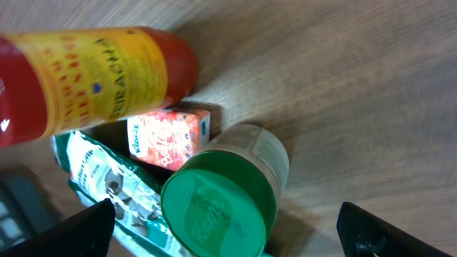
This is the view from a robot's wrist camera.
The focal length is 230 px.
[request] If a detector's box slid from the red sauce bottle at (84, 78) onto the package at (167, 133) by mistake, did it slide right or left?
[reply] right
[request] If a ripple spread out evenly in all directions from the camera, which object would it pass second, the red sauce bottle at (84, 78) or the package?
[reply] the package
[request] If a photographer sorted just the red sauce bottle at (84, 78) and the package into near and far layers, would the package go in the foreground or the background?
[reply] the background
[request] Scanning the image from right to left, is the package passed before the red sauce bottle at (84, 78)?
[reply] yes
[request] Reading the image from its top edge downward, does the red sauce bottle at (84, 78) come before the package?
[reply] yes
